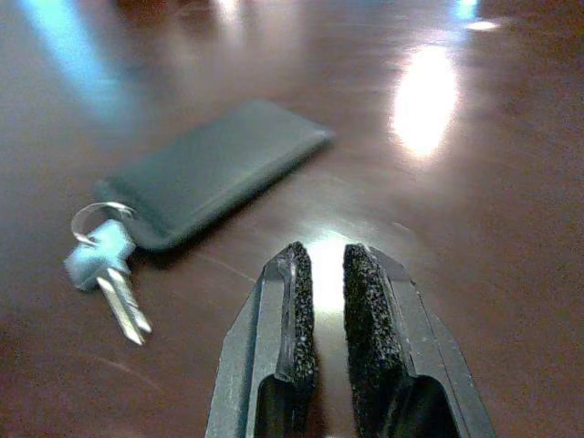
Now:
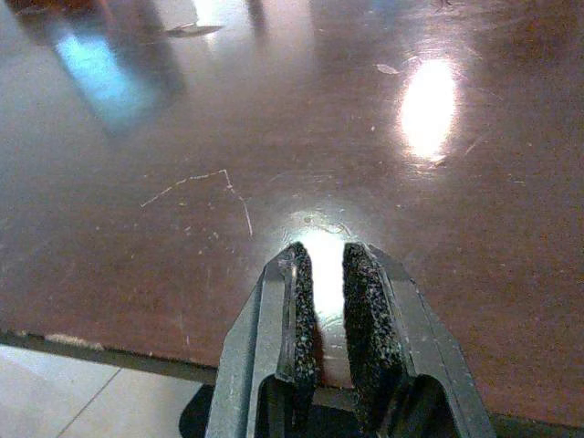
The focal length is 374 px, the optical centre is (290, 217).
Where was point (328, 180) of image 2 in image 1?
moved
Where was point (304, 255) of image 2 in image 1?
on the gripper
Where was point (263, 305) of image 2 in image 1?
on the gripper
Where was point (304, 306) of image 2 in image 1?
on the gripper
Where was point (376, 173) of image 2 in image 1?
moved
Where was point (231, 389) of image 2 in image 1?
on the gripper
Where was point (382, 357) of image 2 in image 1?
on the gripper
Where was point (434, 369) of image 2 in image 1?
on the gripper
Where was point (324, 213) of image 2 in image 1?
moved
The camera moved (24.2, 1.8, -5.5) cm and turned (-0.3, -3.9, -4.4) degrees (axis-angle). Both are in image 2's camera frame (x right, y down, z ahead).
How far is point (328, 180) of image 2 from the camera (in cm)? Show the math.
Match in image 1: it moved, so can't triangulate
Estimated depth ~ 14.9 cm
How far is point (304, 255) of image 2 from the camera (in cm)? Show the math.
Match in image 1: it moves with the camera, so can't triangulate
Estimated depth ~ 9.7 cm
